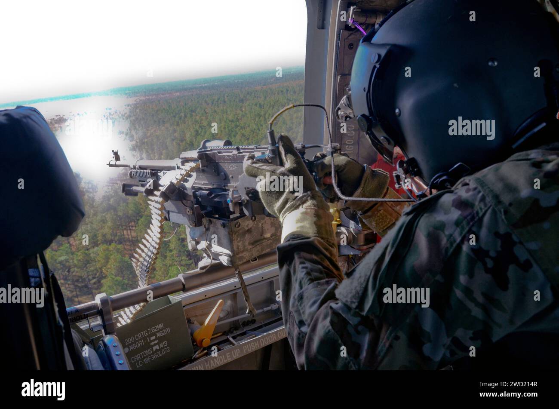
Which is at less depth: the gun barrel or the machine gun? the machine gun
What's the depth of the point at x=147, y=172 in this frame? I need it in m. 2.61 metres
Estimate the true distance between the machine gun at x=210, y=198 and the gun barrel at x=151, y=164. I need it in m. 0.50 metres
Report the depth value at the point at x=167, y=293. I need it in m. 2.22 metres
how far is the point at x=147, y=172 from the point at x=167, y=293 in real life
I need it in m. 0.66 metres
